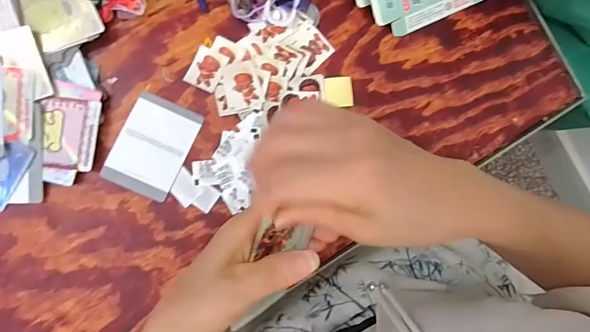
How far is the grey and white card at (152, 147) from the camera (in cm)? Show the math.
Edge pixels: (173, 103), (130, 190)
Real span ≈ 9.1 cm
Apparent span = √((173 − 130)² + (190 − 103)²) = 97 px
Focal length ≈ 390 px
Depth = focal length × real span / apparent span = 390 × 9.1 / 97 = 36.6 cm
